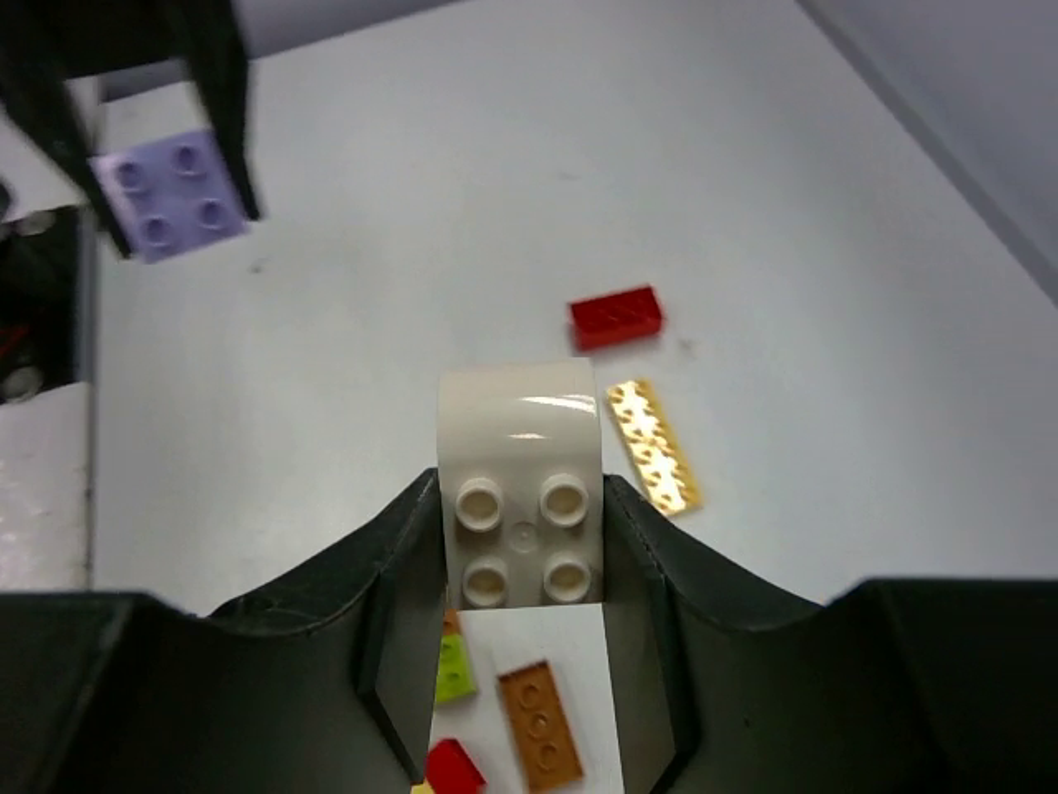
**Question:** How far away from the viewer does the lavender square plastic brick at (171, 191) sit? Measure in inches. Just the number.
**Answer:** 7.4

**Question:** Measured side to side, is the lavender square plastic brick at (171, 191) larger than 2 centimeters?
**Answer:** yes

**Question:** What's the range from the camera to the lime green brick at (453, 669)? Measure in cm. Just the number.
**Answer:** 36.0

